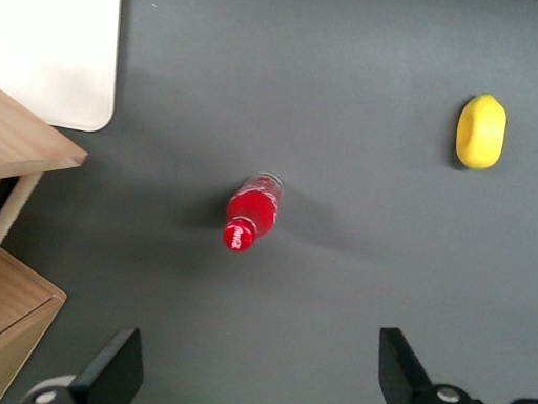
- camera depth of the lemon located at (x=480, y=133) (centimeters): 46.1
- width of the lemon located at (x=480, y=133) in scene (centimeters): 5.2
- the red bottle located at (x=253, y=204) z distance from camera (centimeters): 40.5
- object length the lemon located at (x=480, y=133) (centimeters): 8.7
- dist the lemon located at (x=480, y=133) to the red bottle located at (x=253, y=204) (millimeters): 274
